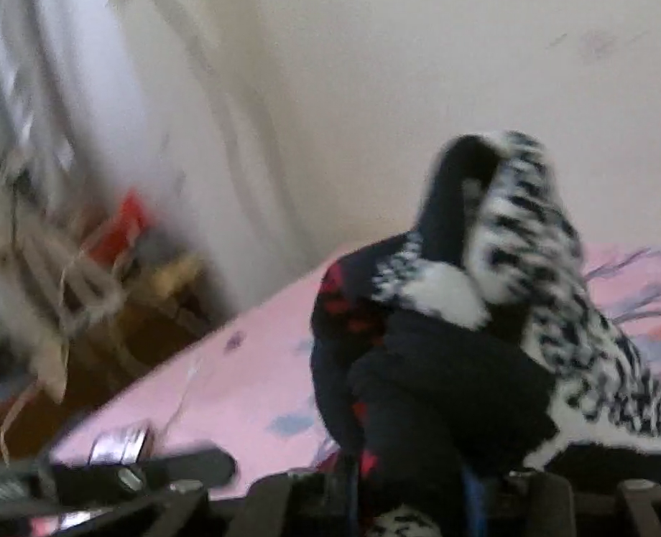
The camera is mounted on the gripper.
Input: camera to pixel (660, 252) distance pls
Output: about 17.0 inches
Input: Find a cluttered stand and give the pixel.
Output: (83, 286)
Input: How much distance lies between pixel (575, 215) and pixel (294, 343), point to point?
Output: about 12.4 inches
